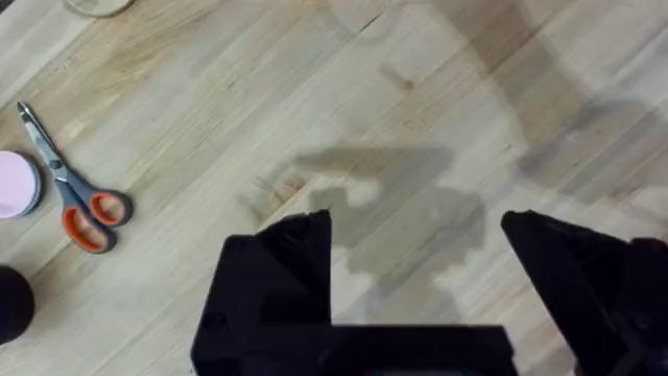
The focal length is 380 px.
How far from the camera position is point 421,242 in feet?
1.419

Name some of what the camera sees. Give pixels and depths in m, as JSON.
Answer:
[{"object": "pink dish", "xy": [16, 183], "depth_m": 0.454}]

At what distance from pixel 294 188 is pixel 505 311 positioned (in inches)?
10.85

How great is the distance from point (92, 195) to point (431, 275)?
1.328 feet

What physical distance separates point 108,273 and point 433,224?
0.390m

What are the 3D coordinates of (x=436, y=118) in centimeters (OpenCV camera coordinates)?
(12.0, -8.3, 43.2)

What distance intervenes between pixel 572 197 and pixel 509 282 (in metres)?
0.117

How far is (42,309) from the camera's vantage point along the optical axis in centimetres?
46.1

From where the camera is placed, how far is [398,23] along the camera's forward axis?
1.428 feet

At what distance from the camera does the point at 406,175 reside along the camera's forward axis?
17.08 inches

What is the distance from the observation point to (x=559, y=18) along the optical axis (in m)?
0.424

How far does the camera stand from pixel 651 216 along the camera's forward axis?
416 millimetres

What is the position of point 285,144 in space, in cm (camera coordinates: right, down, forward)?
(-5.3, -5.5, 44.3)

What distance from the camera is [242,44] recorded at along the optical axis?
447 millimetres

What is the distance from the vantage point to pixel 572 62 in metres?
0.423
